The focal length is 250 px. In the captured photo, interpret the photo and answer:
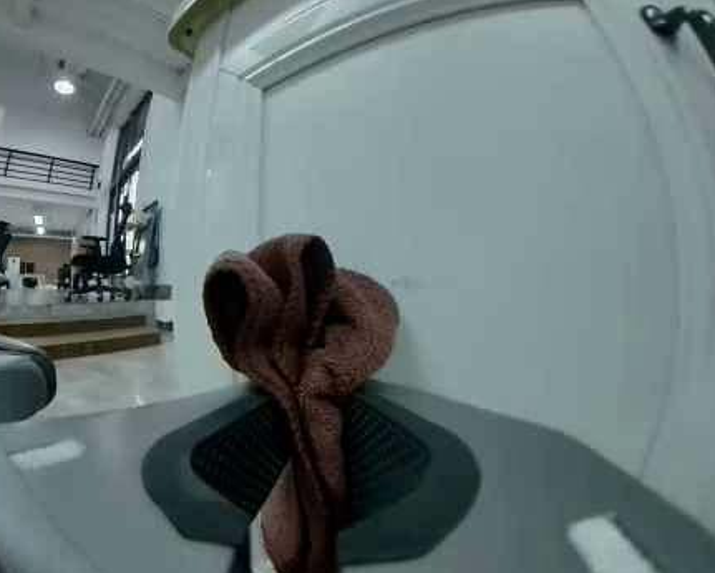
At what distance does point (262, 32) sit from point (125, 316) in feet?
7.586

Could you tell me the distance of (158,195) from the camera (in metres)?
2.218

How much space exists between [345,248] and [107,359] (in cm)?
189.9

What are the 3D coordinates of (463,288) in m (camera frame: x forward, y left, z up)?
(0.094, -0.041, -0.001)

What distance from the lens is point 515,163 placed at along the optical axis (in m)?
0.083

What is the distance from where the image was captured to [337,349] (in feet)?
0.299

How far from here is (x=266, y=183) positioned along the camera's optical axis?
0.421ft

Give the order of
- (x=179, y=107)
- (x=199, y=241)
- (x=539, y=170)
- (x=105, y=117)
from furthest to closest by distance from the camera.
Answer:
1. (x=105, y=117)
2. (x=179, y=107)
3. (x=199, y=241)
4. (x=539, y=170)

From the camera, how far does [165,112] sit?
2.203 meters

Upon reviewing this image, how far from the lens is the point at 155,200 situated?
88.51 inches

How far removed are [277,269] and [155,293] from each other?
9.509 feet

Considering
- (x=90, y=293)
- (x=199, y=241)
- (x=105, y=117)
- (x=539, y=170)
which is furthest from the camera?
(x=105, y=117)

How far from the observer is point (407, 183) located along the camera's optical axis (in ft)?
0.327

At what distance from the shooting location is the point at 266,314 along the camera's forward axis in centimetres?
8.8

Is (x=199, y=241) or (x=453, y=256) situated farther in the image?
(x=199, y=241)

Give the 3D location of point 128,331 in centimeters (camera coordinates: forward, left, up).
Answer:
(145.3, 171.2, -39.9)

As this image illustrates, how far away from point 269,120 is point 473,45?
0.119m

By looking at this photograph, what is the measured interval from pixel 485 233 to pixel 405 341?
53 millimetres

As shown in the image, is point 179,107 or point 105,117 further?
point 105,117

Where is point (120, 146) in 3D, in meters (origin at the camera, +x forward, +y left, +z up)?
(3.573, 5.250, 3.005)

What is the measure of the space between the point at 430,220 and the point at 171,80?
358.0 centimetres

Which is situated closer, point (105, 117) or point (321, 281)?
point (321, 281)

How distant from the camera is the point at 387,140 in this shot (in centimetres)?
10.1
